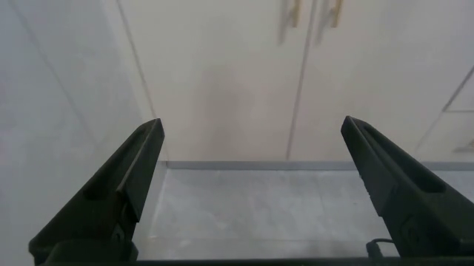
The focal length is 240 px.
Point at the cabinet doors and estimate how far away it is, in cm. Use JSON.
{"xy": [222, 74], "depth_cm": 58.0}
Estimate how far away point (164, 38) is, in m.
0.521
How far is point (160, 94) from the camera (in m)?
0.618
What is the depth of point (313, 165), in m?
0.877
